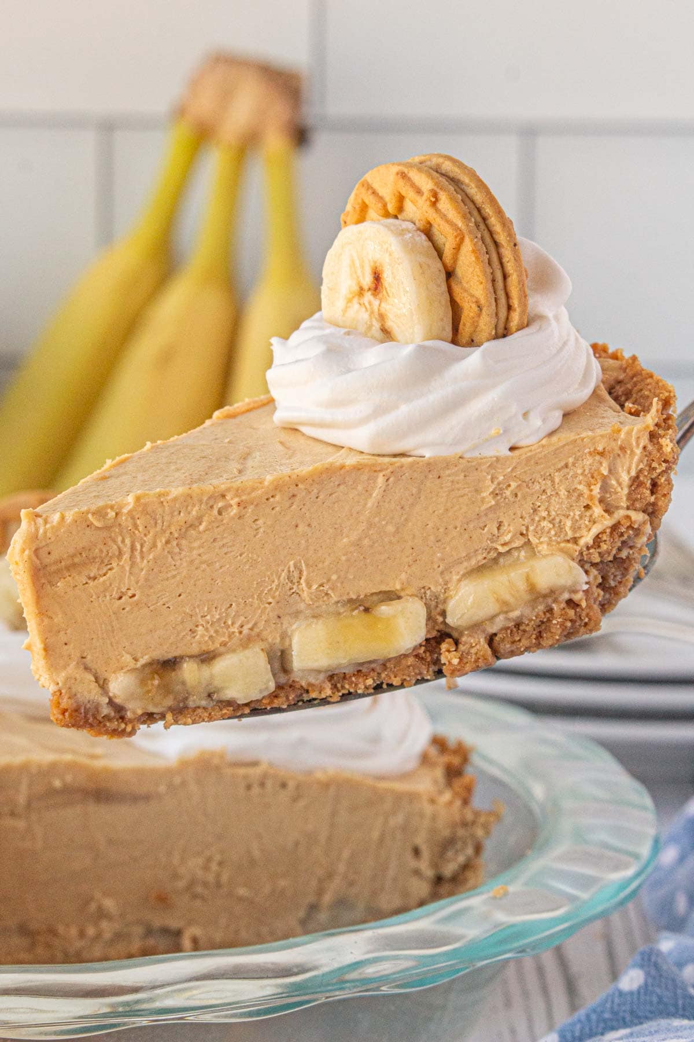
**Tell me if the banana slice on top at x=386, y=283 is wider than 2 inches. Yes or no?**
no

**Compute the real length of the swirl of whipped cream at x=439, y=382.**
2.2 inches

